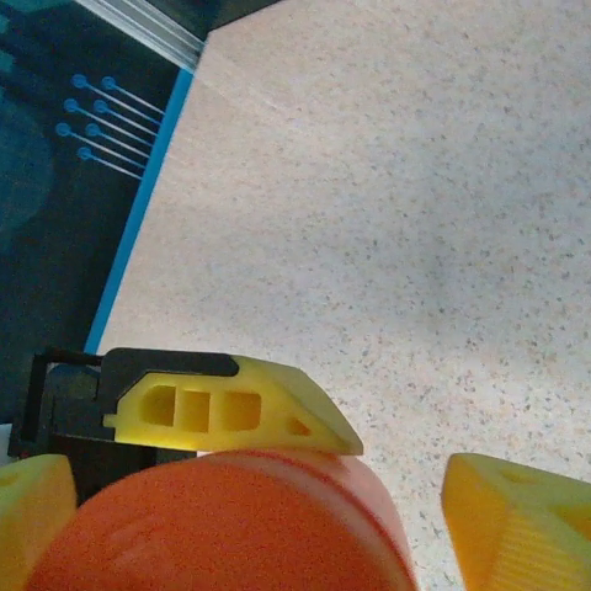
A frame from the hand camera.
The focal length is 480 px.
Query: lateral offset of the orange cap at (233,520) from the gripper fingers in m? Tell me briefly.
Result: My estimate is 0.003 m left.
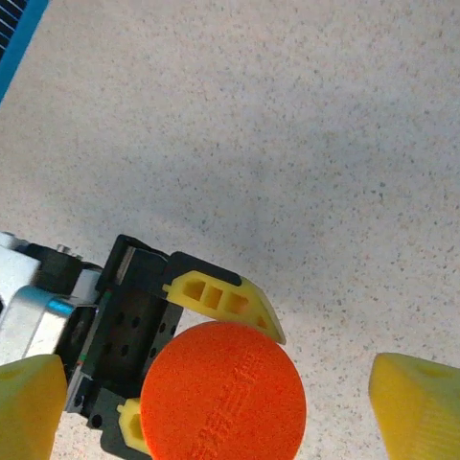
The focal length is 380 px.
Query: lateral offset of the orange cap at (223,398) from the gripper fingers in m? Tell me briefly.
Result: My estimate is 0.002 m right.
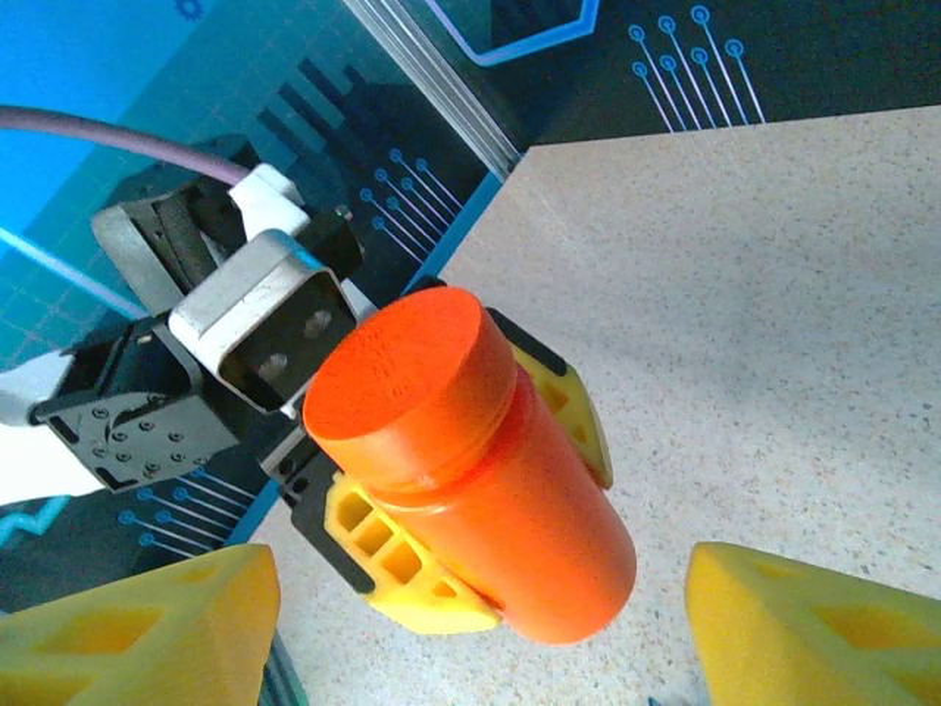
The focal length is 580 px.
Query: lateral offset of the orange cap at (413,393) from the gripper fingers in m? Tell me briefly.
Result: My estimate is 0.013 m left.
